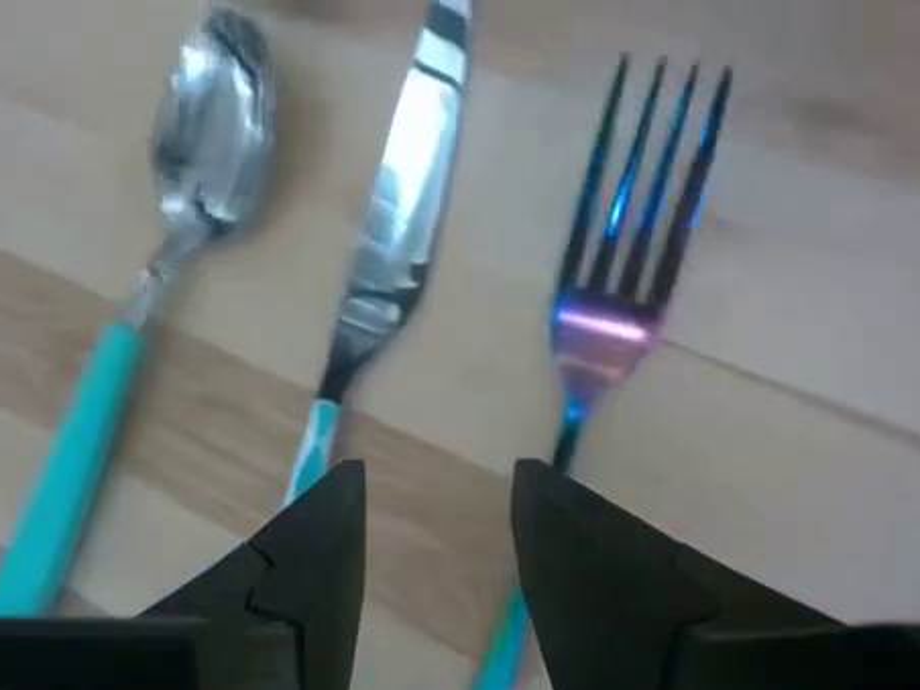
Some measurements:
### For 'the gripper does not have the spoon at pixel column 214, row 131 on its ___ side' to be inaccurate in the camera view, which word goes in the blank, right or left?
left

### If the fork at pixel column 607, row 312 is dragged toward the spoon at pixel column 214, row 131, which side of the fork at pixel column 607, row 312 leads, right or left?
left

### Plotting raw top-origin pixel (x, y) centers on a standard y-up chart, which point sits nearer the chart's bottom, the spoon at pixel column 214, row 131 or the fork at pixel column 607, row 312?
the spoon

